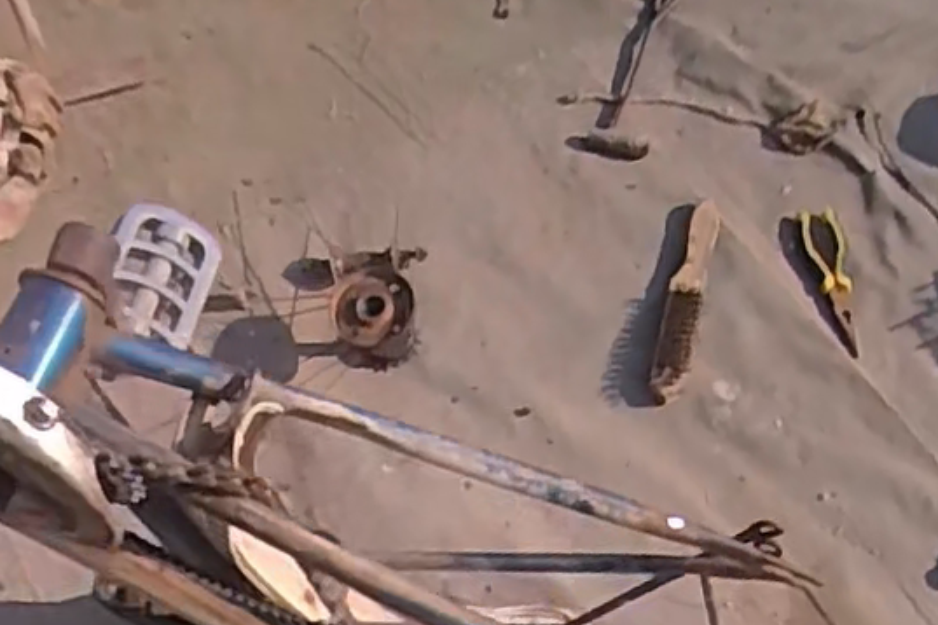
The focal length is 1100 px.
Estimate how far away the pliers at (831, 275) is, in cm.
118.8
